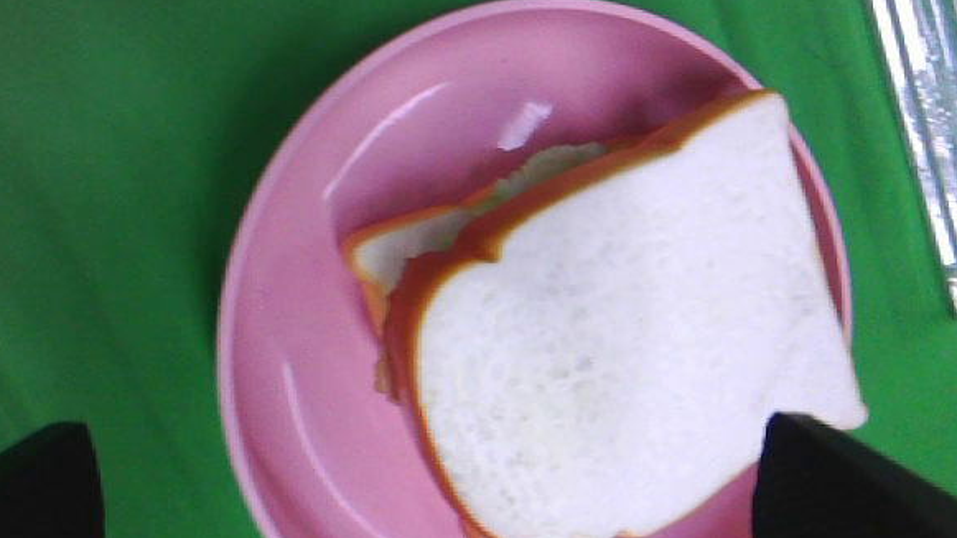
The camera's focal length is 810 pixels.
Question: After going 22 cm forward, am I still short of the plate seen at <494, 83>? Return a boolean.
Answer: False

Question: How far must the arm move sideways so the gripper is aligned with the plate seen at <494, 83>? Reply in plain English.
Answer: The sideways correction needed to align the end effector with the plate seen at <494, 83> is 2.3 cm to the right.

